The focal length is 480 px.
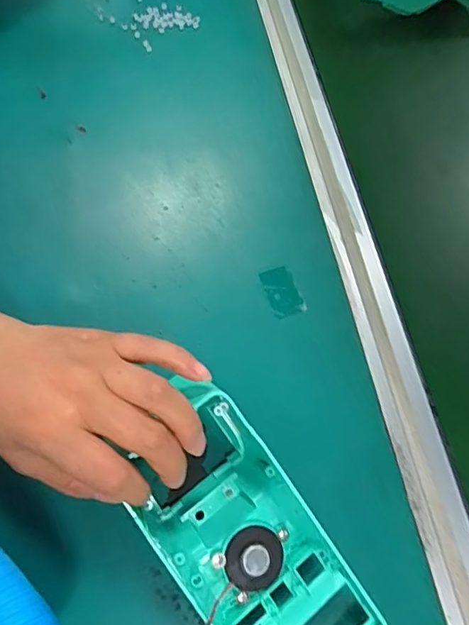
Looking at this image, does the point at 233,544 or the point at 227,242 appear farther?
the point at 227,242

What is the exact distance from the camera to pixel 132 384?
0.800 feet

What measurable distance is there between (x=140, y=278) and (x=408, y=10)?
39.1 centimetres

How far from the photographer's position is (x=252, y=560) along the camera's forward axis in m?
0.28

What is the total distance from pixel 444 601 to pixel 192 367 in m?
0.21

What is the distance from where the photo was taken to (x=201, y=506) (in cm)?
29.9

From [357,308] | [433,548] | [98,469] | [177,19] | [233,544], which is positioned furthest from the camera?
[177,19]

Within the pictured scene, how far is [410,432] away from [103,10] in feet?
1.51

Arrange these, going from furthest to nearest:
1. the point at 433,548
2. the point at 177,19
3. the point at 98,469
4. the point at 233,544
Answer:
1. the point at 177,19
2. the point at 433,548
3. the point at 233,544
4. the point at 98,469

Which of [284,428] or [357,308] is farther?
[357,308]

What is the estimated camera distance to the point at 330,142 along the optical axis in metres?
0.42

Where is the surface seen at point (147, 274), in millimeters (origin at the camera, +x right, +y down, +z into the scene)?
(-67, -29, 358)

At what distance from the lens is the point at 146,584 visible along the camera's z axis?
0.29m

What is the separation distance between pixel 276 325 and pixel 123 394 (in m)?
0.15

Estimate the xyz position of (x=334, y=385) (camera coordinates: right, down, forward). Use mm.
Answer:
(70, 51, 349)

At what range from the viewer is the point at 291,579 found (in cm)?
28.5

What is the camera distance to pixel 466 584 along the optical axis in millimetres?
318

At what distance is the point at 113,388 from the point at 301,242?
200mm

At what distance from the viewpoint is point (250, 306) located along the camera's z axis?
14.10 inches

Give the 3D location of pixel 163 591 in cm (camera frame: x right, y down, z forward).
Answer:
(-4.3, 16.5, 29.0)

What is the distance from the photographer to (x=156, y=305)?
13.78 inches

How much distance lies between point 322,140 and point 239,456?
0.28m

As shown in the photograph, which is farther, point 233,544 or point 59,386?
point 233,544
